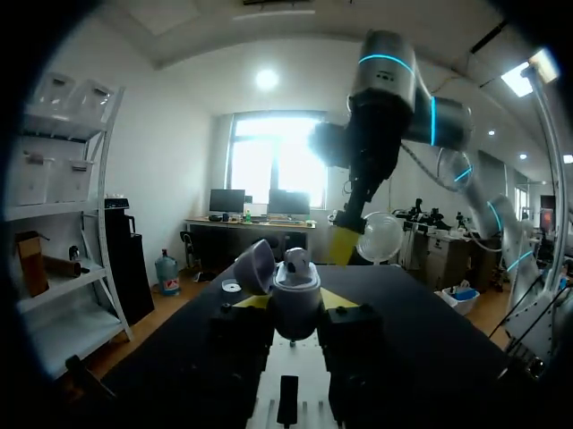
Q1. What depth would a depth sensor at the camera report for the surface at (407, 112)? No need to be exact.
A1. 17 cm

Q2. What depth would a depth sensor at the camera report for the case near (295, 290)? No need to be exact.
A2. 9 cm

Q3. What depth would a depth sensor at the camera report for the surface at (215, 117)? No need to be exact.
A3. 274 cm

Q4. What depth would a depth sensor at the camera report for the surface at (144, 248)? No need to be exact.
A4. 156 cm

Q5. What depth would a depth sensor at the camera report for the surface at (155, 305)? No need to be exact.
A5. 131 cm

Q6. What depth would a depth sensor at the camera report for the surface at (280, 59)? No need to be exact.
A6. 145 cm

